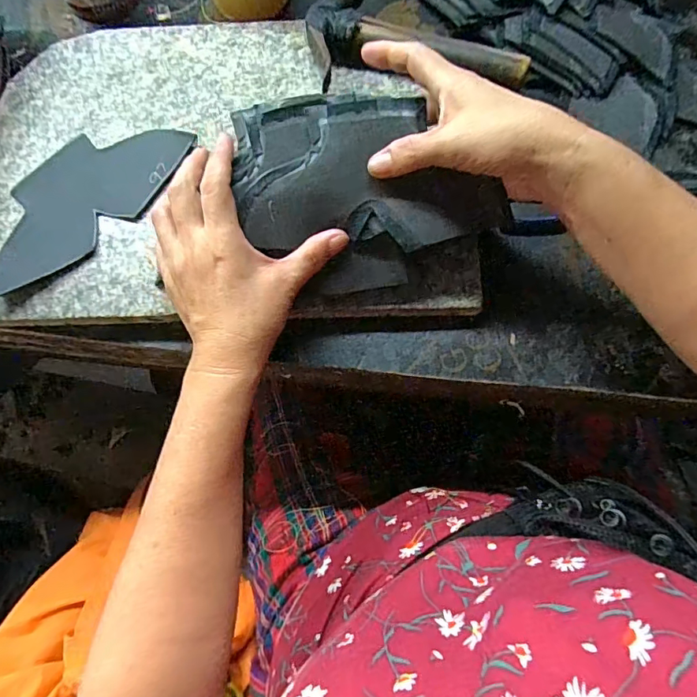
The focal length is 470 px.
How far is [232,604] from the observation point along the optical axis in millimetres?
299

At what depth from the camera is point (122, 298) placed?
0.358m

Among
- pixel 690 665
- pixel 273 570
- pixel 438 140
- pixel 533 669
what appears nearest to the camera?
pixel 690 665

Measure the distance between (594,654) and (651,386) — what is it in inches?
7.99

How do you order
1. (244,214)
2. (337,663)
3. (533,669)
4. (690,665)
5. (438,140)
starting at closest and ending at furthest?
(690,665) < (533,669) < (337,663) < (438,140) < (244,214)

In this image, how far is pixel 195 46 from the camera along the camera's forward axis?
417 millimetres

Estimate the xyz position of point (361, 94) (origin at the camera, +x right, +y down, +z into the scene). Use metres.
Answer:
(0.011, -0.213, 0.397)

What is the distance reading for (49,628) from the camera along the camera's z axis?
0.454 metres

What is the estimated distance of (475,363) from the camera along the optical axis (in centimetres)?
35.3

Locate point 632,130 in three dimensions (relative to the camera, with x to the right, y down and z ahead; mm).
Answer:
(236, -181, 393)

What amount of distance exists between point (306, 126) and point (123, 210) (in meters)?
0.170

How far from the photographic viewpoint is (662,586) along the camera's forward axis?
0.235 m

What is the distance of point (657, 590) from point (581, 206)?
207 mm

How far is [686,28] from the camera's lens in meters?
0.422

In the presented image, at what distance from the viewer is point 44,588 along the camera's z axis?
1.562ft

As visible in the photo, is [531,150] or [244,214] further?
[244,214]

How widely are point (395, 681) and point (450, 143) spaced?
0.945 ft

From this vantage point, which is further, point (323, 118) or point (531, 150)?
point (323, 118)

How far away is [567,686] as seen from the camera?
0.202 m

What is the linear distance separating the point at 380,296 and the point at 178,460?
17.7cm

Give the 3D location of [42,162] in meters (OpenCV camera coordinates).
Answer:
(-0.255, -0.156, 0.395)

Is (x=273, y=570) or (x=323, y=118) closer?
(x=323, y=118)

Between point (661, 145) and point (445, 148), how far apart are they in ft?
0.765
